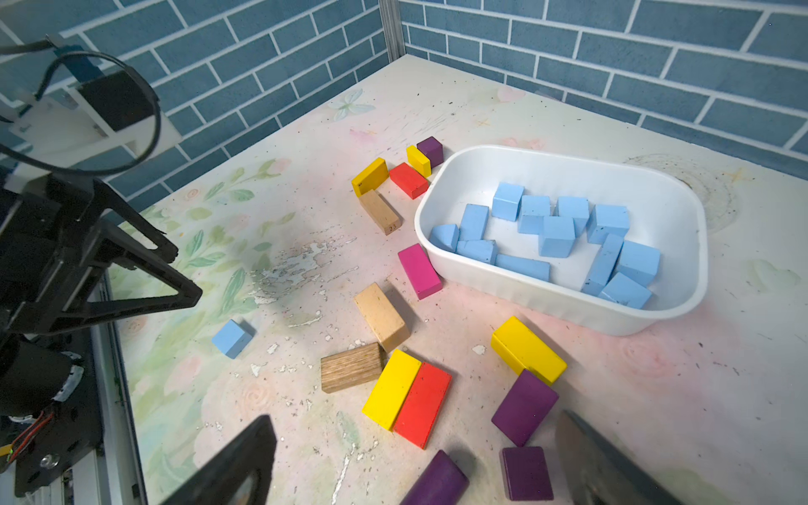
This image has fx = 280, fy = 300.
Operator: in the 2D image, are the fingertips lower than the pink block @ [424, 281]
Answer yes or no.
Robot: Yes.
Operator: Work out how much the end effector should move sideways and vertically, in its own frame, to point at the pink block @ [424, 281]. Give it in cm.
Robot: Right 1.6 cm, then down 7.1 cm.
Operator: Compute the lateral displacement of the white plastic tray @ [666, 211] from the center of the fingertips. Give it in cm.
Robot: Right 25.6 cm.
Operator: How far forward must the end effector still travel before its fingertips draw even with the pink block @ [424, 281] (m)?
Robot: 0.211 m.
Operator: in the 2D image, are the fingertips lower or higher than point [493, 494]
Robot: Higher.
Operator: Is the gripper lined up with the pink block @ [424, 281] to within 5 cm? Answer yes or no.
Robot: No.
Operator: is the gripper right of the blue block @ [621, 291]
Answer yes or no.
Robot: No.
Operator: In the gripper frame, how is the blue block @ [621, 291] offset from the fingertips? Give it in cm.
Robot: Right 19.1 cm, then down 4.9 cm, then forward 15.8 cm.
